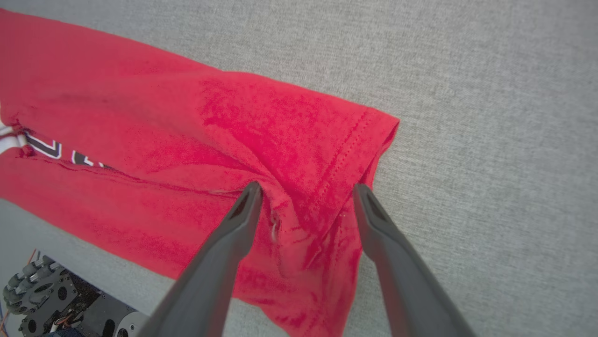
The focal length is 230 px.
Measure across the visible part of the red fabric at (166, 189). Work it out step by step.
Real span ≈ 14.1 cm
Edge pixels: (145, 267), (201, 64)
Span in the image = √((201 - 145)² + (267 - 64)²) = 211 px
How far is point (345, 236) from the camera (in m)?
0.123
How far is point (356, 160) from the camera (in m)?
0.122
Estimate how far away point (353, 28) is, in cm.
13.8
